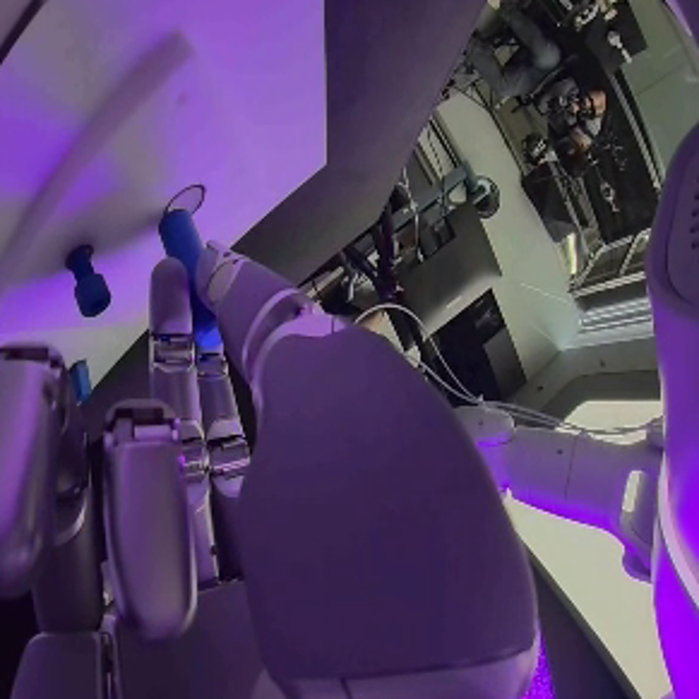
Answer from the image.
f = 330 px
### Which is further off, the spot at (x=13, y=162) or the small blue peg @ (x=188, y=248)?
the small blue peg @ (x=188, y=248)

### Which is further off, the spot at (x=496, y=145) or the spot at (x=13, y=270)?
the spot at (x=496, y=145)

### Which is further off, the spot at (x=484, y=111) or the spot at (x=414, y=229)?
the spot at (x=484, y=111)

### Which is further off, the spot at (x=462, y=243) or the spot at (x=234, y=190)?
the spot at (x=462, y=243)

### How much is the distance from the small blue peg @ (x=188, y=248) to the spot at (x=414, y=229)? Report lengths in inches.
around 55.9 in

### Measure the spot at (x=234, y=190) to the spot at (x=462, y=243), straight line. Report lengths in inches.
around 58.3 in

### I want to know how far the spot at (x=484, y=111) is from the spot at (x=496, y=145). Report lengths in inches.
around 11.3 in

